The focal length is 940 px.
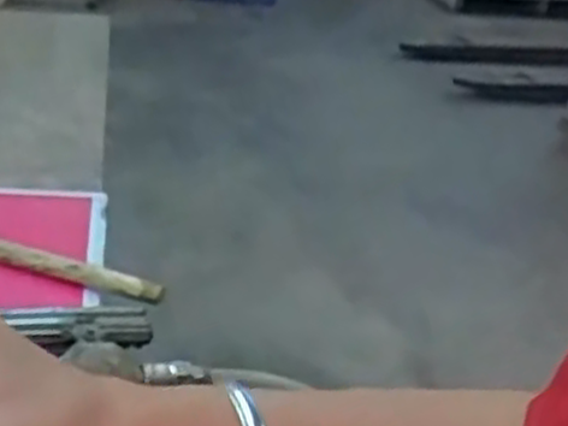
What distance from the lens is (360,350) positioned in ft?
6.451

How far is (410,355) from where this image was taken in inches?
80.07

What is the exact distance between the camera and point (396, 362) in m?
1.966

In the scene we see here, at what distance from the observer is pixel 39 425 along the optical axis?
12.56 inches

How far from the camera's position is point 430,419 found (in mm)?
395

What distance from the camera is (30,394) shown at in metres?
0.330

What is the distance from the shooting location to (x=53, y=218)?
984mm
